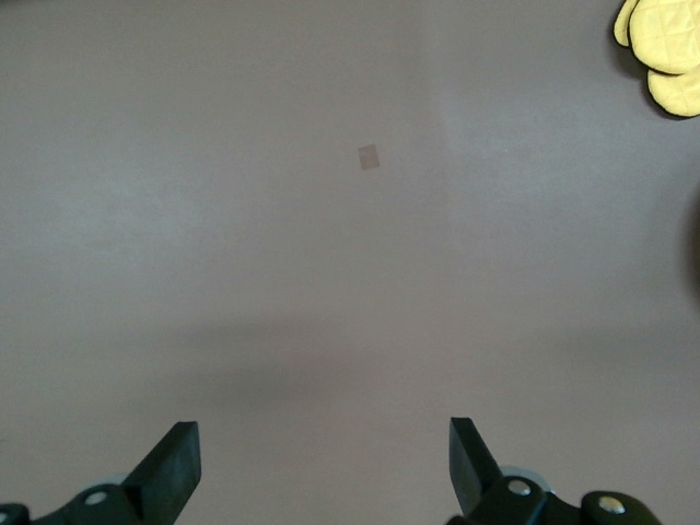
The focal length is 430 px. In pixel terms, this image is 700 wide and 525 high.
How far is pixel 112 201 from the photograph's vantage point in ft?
1.932

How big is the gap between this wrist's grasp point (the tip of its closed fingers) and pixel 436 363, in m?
0.427

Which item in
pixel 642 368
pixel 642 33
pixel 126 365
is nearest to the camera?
pixel 642 33

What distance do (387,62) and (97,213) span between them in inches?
17.64

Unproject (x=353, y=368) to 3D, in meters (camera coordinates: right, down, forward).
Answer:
(0.000, 0.137, 0.577)

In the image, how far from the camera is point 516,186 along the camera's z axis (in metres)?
0.543

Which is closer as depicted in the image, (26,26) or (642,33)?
(642,33)

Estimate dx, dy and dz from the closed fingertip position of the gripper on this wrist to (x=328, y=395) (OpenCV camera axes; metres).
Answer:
(-0.024, 0.114, 0.419)

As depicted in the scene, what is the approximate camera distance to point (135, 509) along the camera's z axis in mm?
109

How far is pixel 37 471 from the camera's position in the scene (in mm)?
629

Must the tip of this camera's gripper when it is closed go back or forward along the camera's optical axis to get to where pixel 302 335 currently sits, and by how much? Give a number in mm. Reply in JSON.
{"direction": "forward", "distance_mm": 416}

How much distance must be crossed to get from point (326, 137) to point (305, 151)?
3.3 centimetres

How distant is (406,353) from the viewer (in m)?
0.570

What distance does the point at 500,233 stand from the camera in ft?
1.800

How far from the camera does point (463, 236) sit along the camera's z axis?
55.3 cm

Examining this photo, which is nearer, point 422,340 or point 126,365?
point 422,340

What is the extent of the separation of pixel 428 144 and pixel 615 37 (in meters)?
0.259

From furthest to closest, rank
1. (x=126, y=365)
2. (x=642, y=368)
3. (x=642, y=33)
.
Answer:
(x=126, y=365)
(x=642, y=368)
(x=642, y=33)

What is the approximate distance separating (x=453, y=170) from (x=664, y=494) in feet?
1.676

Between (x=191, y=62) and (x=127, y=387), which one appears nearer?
(x=191, y=62)

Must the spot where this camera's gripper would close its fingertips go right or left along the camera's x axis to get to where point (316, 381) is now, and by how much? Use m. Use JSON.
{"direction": "left", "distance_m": 0.040}

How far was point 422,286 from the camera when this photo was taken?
22.10 inches

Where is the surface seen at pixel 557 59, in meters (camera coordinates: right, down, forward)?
(0.256, -0.261, 0.527)

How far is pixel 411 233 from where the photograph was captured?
557 mm

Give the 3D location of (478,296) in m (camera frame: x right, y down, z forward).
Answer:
(0.164, 0.039, 0.557)

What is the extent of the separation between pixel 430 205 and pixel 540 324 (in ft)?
0.699

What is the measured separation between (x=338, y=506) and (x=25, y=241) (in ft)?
1.924
